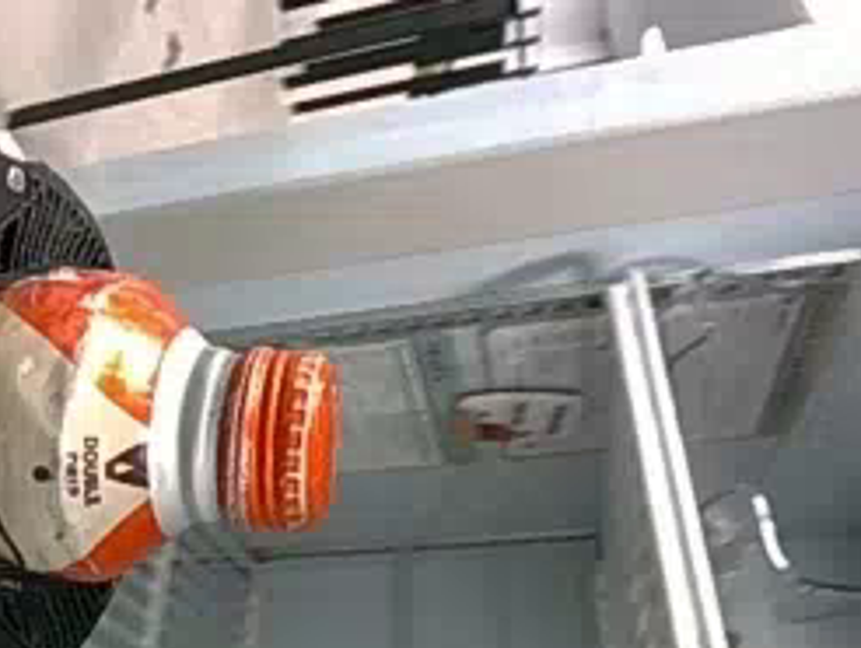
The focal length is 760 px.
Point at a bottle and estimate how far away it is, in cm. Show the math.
Pixel: (19, 425)
Edges: (29, 278), (29, 569)
Span in pixels = 569 - 278 = 291 px
Actual span: about 5.5 cm
Depth = focal length * actual span / span in pixels = 760 * 5.5 / 291 = 14.4 cm
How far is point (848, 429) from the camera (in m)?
0.432
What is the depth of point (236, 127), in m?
2.147
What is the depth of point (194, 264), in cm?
33.6
